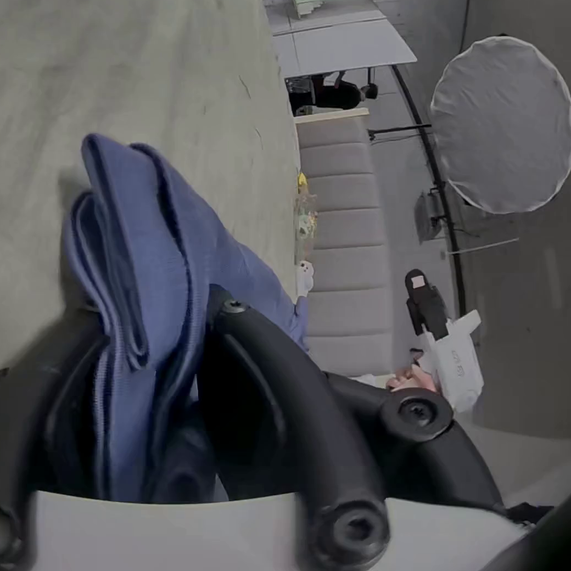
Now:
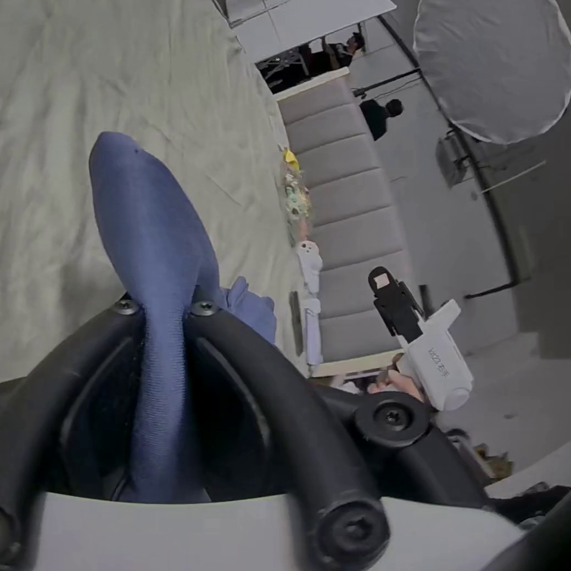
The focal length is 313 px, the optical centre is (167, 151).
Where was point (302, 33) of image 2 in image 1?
[321, 64]
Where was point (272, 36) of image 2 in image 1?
[292, 59]
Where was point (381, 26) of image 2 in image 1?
[393, 74]
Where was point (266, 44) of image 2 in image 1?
[283, 65]
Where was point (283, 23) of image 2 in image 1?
[304, 48]
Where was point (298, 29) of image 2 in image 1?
[318, 59]
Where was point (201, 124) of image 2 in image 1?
[265, 133]
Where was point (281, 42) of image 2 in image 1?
[300, 67]
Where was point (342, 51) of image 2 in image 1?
[352, 88]
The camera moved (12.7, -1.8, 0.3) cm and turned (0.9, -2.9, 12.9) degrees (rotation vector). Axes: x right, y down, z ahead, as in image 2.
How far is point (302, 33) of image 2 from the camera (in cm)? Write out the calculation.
In image 1: (321, 64)
Lens distortion: too large to triangulate
Depth ≈ 278.1 cm
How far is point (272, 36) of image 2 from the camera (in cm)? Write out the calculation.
In image 1: (292, 59)
Lens distortion: too large to triangulate
Depth ≈ 304.3 cm
